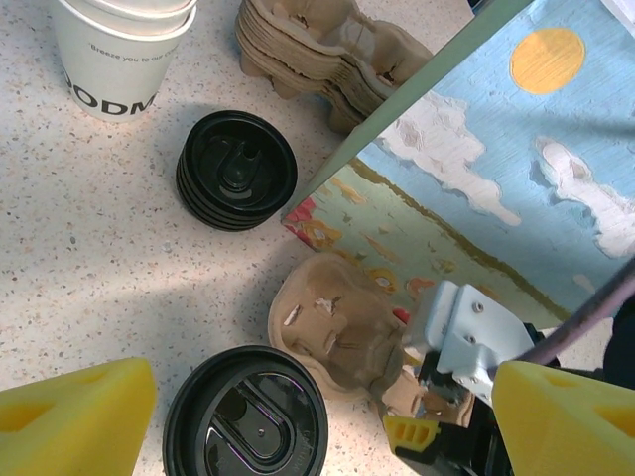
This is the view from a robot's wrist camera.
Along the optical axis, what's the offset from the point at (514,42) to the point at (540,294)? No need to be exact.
96 millimetres
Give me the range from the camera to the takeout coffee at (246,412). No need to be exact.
194 millimetres
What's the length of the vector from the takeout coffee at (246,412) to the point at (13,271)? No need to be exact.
183 millimetres
